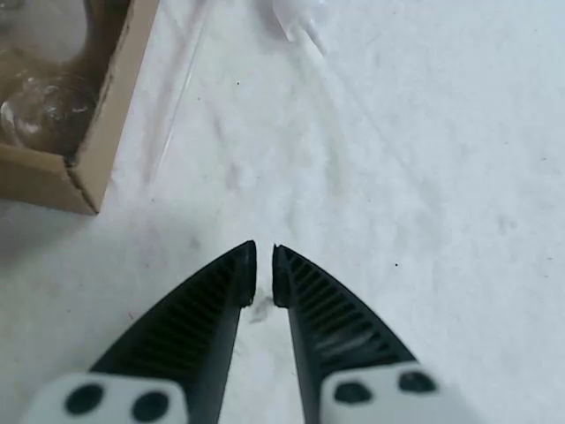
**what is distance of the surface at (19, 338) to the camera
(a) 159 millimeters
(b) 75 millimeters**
a

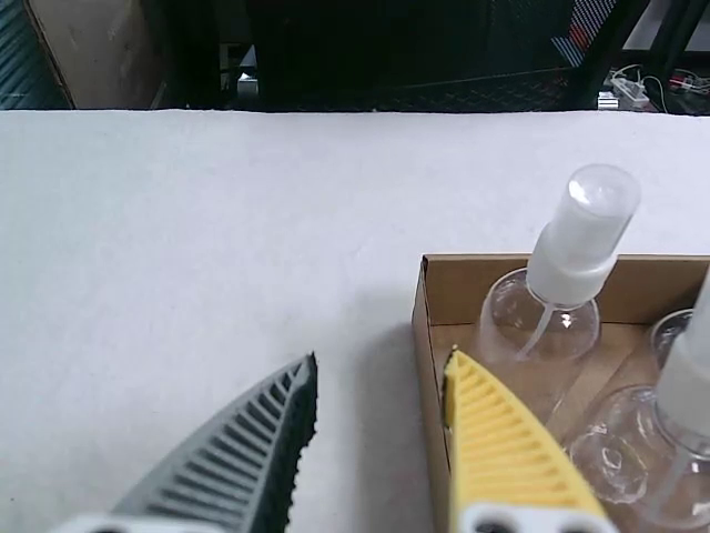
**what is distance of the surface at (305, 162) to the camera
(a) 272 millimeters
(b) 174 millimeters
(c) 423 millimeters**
c

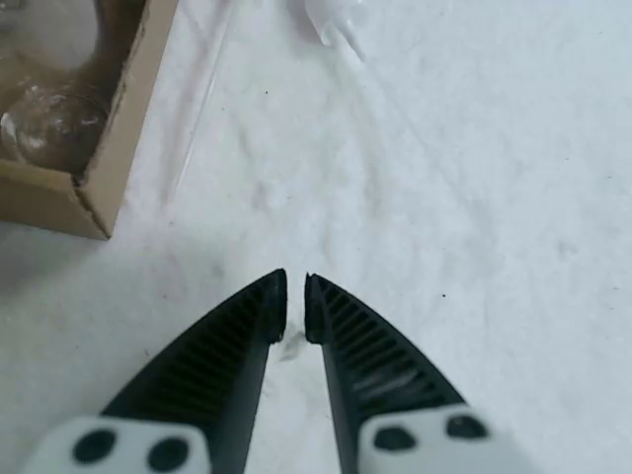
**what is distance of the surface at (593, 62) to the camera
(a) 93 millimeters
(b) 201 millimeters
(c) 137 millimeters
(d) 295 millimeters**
d

